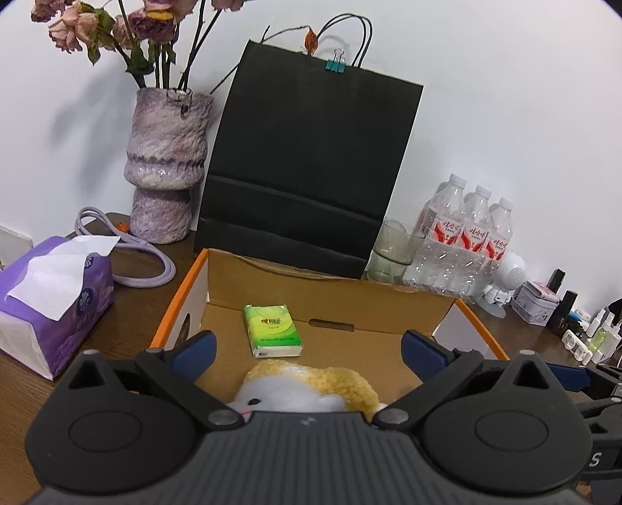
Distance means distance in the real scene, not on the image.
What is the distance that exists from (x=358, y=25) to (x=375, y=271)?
440 millimetres

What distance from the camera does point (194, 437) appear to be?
1.95 inches

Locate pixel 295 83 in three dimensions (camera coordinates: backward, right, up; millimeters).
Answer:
(-333, -18, 236)

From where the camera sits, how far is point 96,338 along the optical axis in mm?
223

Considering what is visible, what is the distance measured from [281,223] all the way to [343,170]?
11.3cm

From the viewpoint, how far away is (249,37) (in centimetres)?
37.5

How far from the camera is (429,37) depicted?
365 millimetres

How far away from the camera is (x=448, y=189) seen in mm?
459

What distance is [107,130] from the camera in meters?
0.434

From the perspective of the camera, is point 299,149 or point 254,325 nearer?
point 254,325

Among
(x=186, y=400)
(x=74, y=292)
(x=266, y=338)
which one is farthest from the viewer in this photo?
(x=266, y=338)

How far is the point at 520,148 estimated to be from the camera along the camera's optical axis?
0.440 meters

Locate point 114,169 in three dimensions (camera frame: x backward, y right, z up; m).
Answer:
(-0.465, -0.388, 0.185)

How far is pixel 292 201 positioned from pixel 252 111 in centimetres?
13.6

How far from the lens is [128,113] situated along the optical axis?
0.424 metres

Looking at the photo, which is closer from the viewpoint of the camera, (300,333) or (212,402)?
(212,402)

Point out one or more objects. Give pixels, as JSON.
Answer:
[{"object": "purple tissue packet", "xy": [51, 295]}]

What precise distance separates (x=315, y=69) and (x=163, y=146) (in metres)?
0.231
